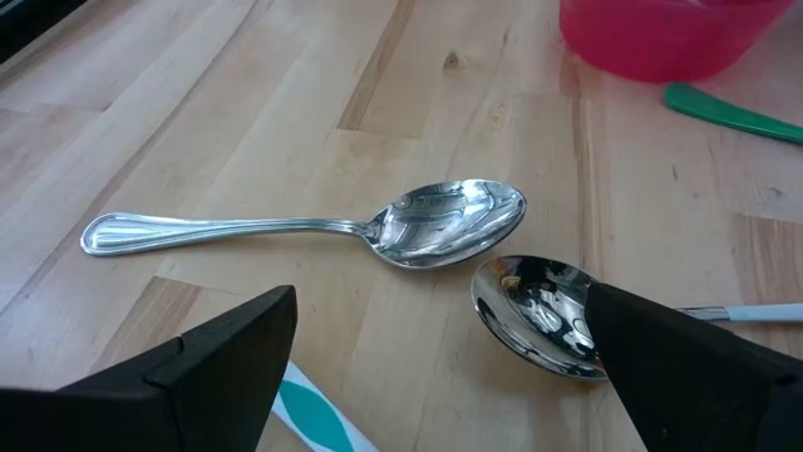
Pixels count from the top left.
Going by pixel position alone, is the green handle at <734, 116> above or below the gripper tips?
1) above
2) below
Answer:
1) above
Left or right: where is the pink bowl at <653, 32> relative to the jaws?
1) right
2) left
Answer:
1) right
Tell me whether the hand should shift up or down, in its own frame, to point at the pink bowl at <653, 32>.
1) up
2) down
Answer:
1) up
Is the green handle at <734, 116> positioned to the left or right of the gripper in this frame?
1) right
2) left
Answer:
1) right
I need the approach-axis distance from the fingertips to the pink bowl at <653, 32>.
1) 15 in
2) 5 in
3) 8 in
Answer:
2) 5 in
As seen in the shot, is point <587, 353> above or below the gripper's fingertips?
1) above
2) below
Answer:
2) below
